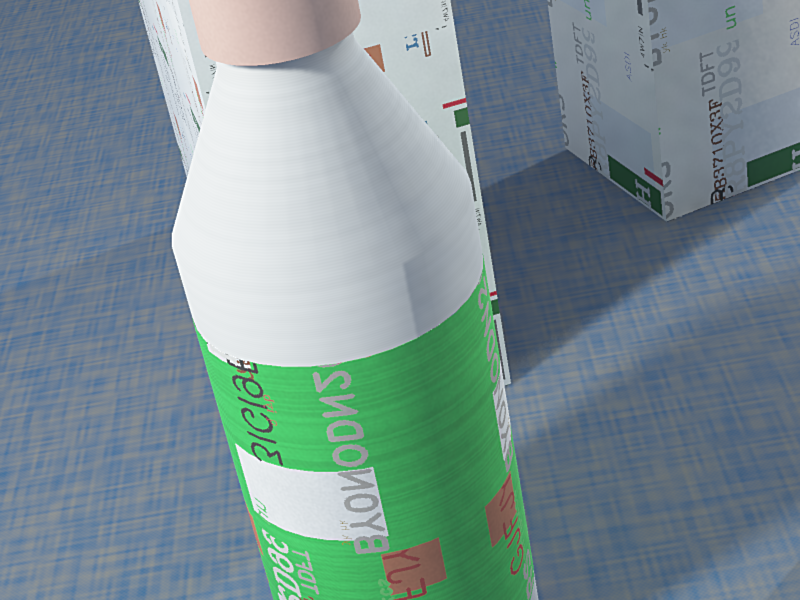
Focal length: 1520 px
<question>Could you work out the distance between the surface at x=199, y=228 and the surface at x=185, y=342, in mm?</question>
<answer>207 millimeters</answer>
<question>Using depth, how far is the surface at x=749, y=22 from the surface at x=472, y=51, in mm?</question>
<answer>184 millimeters</answer>
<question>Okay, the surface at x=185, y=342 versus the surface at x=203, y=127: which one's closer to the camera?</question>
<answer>the surface at x=203, y=127</answer>
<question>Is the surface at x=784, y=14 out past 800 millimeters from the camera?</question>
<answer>no</answer>
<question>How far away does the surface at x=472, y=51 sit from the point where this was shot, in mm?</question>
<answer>642 millimeters</answer>
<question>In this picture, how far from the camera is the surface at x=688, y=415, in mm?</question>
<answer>414 millimeters</answer>
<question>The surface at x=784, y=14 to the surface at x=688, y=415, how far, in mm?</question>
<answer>145 millimeters</answer>
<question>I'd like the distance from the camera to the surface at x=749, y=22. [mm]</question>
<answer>477 millimeters</answer>
